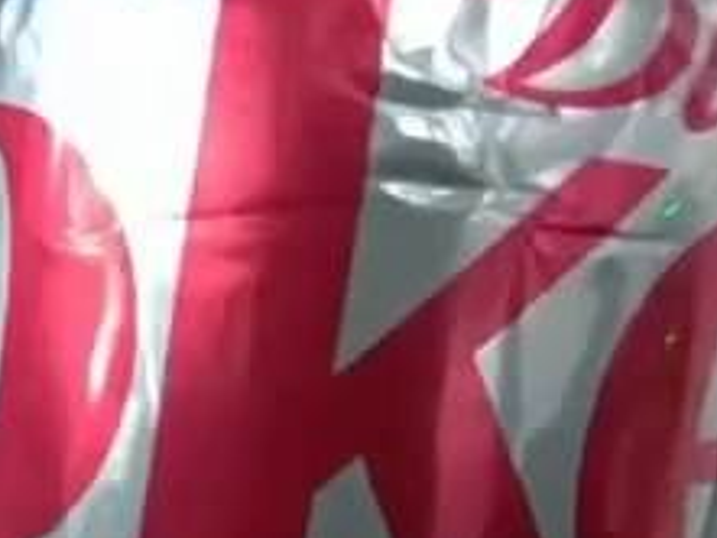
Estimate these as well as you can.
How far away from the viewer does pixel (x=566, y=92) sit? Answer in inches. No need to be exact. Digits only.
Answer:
3
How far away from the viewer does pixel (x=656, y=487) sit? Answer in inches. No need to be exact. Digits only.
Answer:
3
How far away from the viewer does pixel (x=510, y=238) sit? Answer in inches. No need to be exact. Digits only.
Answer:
3
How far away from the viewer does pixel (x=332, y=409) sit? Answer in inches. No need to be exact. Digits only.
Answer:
3
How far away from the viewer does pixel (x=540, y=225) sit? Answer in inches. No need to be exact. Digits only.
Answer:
3
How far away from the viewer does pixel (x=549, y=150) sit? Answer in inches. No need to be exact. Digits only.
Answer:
3
